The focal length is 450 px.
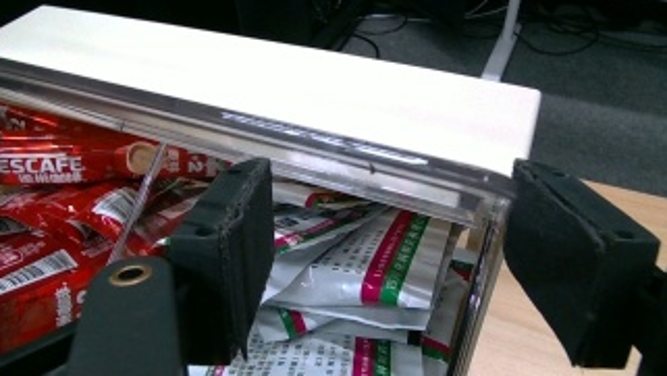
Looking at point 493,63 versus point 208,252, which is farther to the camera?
point 493,63

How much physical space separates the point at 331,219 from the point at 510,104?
0.262ft

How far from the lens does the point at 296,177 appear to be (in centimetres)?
13.6

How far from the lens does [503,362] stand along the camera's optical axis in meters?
0.343

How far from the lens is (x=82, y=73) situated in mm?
200

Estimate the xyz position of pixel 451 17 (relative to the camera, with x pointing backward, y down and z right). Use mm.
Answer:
(-1587, -612, 427)

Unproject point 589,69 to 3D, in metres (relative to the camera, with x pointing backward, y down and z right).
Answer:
(-1.617, -0.440, 0.949)

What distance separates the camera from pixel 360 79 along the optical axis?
17.6 centimetres

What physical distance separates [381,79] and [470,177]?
0.086m

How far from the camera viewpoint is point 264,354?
0.534ft

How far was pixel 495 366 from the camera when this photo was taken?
0.342 metres

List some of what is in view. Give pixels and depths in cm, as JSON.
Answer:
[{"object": "white-and-green sachets", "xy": [370, 275], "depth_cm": 15.6}]

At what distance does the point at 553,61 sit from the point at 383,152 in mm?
1834

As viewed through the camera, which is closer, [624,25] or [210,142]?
[210,142]

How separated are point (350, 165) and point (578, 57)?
187.9cm

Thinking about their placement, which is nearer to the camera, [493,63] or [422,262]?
[422,262]

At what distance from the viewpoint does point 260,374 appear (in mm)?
152

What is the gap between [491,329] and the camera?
0.361 m
